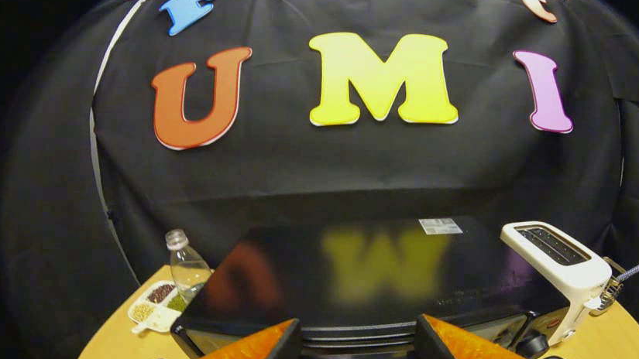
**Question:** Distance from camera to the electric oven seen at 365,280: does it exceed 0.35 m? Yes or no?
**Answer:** no

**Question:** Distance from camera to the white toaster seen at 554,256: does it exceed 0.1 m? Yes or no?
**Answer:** yes

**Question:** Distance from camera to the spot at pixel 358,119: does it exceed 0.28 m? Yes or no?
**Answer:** yes

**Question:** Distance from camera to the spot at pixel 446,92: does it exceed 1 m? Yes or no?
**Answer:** no

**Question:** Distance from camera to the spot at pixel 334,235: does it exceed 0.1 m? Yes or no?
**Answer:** yes

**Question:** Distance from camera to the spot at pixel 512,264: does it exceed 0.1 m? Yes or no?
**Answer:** yes

